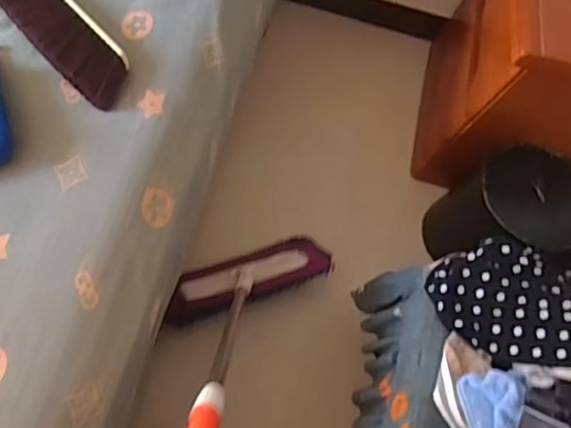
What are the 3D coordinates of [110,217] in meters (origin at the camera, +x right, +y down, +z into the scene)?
(-0.257, 0.005, 0.732)

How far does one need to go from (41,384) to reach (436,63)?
1.242 meters

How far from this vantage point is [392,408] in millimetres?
827

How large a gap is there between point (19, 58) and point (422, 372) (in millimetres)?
808

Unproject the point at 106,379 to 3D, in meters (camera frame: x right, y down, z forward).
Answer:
(-0.240, 0.222, 0.665)

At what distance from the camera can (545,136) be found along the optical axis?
51.97 inches

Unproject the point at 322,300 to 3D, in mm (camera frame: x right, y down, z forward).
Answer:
(74, 191, 1184)

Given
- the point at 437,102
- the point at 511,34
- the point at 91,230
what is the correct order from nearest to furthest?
the point at 91,230 < the point at 511,34 < the point at 437,102

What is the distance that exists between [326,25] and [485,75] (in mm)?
608

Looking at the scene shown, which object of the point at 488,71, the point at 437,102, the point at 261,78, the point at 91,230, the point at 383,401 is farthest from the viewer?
the point at 261,78

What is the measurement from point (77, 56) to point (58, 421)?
54.8 cm

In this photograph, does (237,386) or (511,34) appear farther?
(237,386)

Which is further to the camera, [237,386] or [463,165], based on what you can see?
[463,165]

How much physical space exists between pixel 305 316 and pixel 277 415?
0.749 feet

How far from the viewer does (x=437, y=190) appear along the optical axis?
1.389 m

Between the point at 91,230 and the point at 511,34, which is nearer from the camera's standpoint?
the point at 91,230

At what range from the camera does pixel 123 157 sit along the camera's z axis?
30.29 inches

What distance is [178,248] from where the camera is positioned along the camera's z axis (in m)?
0.807

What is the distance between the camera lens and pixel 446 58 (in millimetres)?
1390

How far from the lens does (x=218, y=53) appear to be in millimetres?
888

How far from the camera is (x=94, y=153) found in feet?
2.501

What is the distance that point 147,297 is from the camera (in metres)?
0.732

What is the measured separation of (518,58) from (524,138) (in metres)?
0.393
